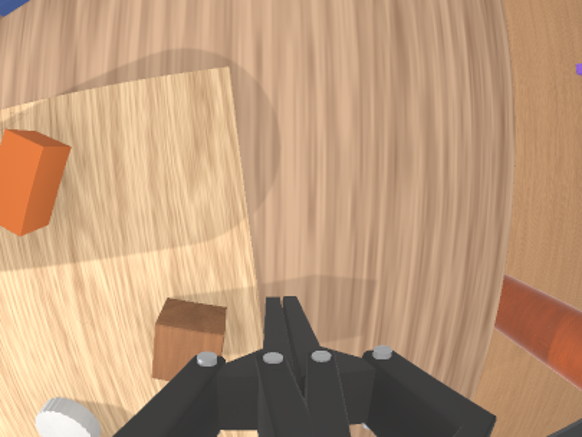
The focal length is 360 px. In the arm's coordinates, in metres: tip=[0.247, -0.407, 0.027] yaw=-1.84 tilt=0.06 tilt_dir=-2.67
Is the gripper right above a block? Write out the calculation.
Block: at (186, 335)
Going straight down, the gripper lands at: (263, 247)
Offset right in the image ≈ -0.044 m
Offset up in the image ≈ -0.040 m
Image right, in the arm's axes = (cos(yaw), sin(yaw)) = (cos(-1.84), sin(-1.84)) = (-0.266, -0.964)
Image up, in the arm's axes = (-sin(yaw), cos(yaw)) = (0.964, -0.266)
Move = offset right · image right + offset up · image up = -0.044 · (-0.266, -0.964) + (-0.040) · (0.964, -0.266) = (-0.027, 0.053) m
New position = tip + move = (0.247, -0.407) + (-0.027, 0.053) = (0.220, -0.354) m
Length of the move = √((-0.027)² + 0.053²) = 0.059 m
Lined up (within 0.02 m)? 0.059 ≥ 0.02, so no
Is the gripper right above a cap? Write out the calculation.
Cap: at (68, 426)
Going straight down, the gripper lands at: (263, 247)
Offset right in the image ≈ -0.149 m
Offset up in the image ≈ -0.147 m
Image right, in the arm's axes = (cos(yaw), sin(yaw)) = (cos(-1.84), sin(-1.84)) = (-0.266, -0.964)
Image up, in the arm's axes = (-sin(yaw), cos(yaw)) = (0.964, -0.266)
Move = offset right · image right + offset up · image up = -0.149 · (-0.266, -0.964) + (-0.147) · (0.964, -0.266) = (-0.102, 0.183) m
New position = tip + move = (0.247, -0.407) + (-0.102, 0.183) = (0.145, -0.224) m
Length of the move = √((-0.102)² + 0.183²) = 0.210 m
Lined up (within 0.02 m)? 0.210 ≥ 0.02, so no
